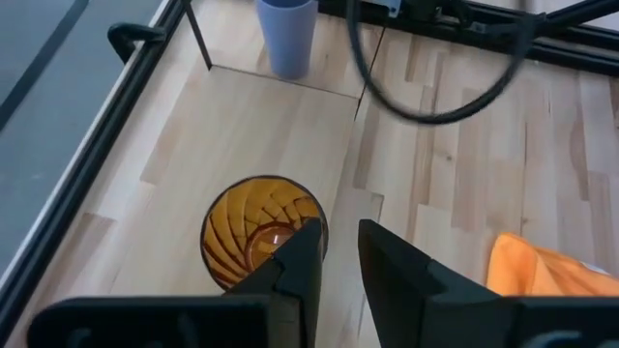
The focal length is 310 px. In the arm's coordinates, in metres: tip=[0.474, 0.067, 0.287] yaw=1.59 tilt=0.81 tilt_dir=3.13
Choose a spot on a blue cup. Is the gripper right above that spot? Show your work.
Blue cup: pixel (286, 15)
Going straight down, the gripper lands at: (312, 300)
Offset right in the picture: about -0.036 m
Offset up in the picture: about 0.286 m
Picture right, in the arm's axes = (cos(yaw), sin(yaw)) = (cos(1.59), sin(1.59)) = (-0.019, 1.000)
Picture up, in the arm's axes = (-sin(yaw), cos(yaw)) = (-1.000, -0.019)
Move = offset right * picture right + offset up * picture up = -0.036 * (-0.019, 1.000) + 0.286 * (-1.000, -0.019) = (-0.285, -0.041) m
Target = tip + move = (0.474, 0.067) + (-0.285, -0.041) = (0.189, 0.026) m
Distance to move = sqrt((-0.285)^2 + (-0.041)^2) = 0.288 m
Lined up (within 0.02 m)? 0.288 >= 0.02, so no
